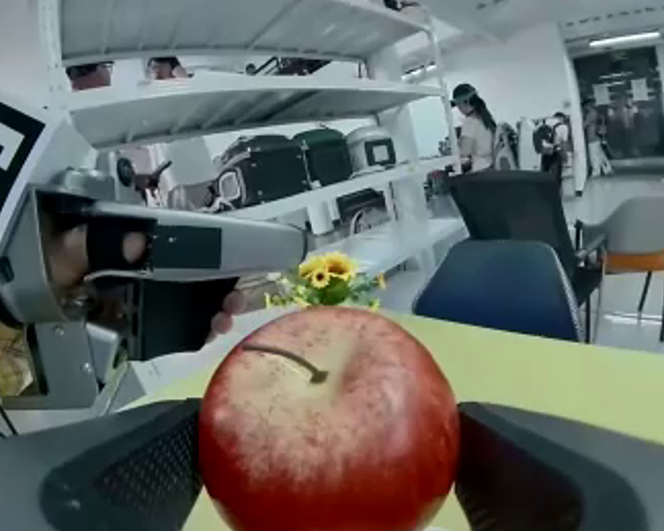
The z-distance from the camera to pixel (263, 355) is 0.09 m.
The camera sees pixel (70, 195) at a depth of 0.11 m.
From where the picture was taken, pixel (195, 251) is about 0.14 m away.
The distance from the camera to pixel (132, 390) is 1.39 m.
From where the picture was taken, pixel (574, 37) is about 3.56 m away.
